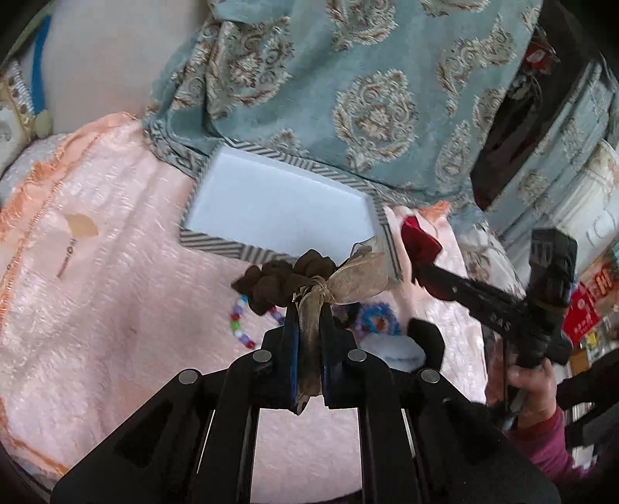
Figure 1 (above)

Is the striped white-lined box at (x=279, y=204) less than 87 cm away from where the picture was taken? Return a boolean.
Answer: true
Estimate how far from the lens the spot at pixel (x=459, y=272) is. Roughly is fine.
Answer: 51 cm
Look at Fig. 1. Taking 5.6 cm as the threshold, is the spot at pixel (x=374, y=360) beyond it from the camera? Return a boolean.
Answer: true
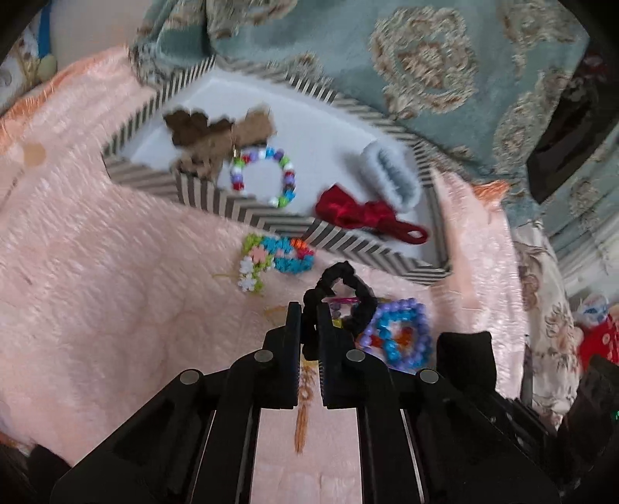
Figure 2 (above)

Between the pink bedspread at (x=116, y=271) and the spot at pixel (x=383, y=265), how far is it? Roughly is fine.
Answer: 21 cm
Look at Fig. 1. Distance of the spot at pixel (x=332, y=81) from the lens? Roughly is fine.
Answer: 38 cm
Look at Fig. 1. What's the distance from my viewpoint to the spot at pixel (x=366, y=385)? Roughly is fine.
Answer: 6 cm
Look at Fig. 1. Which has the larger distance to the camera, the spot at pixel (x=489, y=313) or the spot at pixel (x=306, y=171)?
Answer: the spot at pixel (x=306, y=171)
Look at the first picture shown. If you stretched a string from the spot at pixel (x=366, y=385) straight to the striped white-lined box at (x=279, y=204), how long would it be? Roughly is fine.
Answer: 35 cm
